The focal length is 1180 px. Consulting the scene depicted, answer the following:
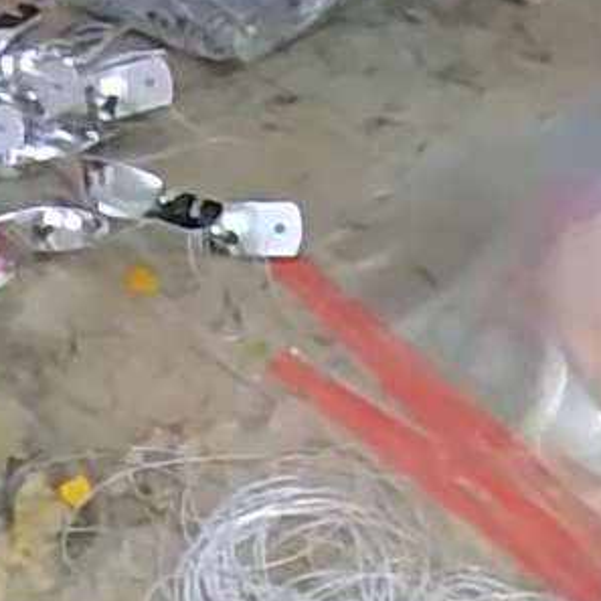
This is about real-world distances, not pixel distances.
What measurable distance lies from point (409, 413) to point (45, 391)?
14.5 cm

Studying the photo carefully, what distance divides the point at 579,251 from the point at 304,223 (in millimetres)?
120

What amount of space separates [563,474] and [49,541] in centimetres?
18.7

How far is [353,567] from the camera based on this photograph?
1.344 feet

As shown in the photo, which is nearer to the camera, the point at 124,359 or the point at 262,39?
the point at 124,359

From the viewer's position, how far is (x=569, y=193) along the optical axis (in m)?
0.55

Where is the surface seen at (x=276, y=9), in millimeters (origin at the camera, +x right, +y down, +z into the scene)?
(-13, -162, 648)

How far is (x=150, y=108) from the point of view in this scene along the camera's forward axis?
57.2cm

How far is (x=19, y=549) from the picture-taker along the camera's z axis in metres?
0.41

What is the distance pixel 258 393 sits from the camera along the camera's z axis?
0.47m

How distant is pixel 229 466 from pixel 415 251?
0.15m

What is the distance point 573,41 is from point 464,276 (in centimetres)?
21.0

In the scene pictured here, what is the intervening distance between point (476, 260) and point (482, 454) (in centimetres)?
10.7

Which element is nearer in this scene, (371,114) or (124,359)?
(124,359)

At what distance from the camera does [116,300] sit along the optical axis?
1.661 ft

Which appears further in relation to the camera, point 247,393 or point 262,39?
point 262,39

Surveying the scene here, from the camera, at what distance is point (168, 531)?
42.0 cm

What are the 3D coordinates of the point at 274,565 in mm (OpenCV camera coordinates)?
(-9, 90, 409)

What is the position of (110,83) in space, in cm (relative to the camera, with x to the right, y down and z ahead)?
(-9.2, -10.5, 56.3)

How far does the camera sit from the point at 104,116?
57.2 cm

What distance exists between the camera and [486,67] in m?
0.64
